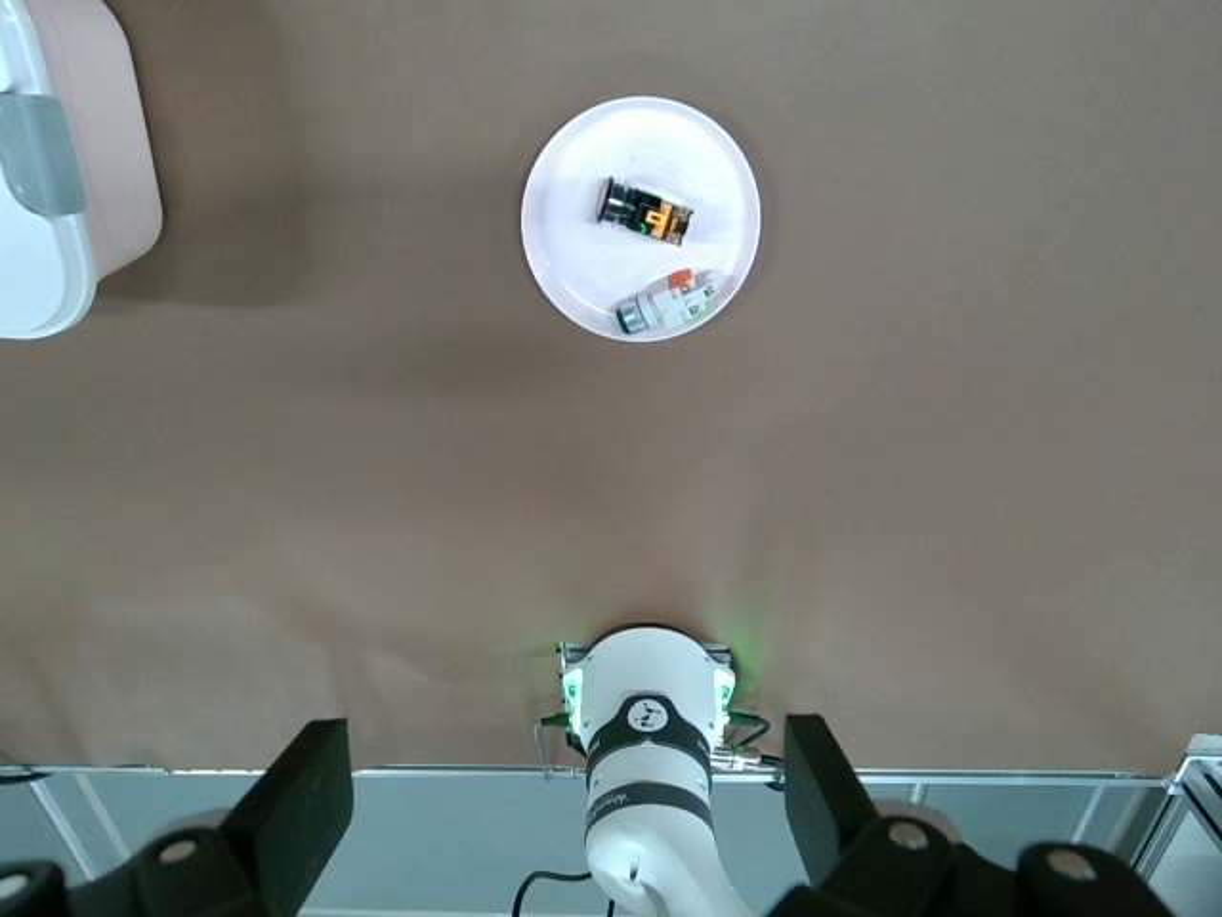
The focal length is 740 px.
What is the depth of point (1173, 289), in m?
0.592
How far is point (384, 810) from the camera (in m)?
0.957
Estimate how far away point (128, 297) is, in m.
0.629
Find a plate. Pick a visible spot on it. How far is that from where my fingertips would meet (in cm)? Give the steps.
Where the fingertips would meet: pixel (566, 731), depth ≈ 16.4 cm
Plate: pixel (659, 148), depth ≈ 55.0 cm
Forward = object depth − fingertip depth = 55.0 − 16.4 = 38.6 cm
Right of the fingertips ≈ 4.4 cm
Down from the fingertips ≈ -29.4 cm
Distance = √(forward² + right² + down²) = √(38.6² + 4.4² + (-29.4)²) = 48.7 cm
